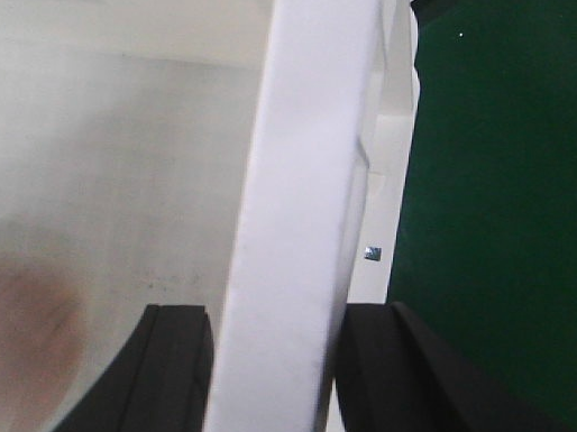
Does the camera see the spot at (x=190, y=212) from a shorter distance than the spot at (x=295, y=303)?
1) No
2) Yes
1
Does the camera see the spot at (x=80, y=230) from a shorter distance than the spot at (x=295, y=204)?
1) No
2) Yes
1
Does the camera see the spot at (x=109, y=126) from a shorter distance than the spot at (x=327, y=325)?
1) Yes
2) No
2
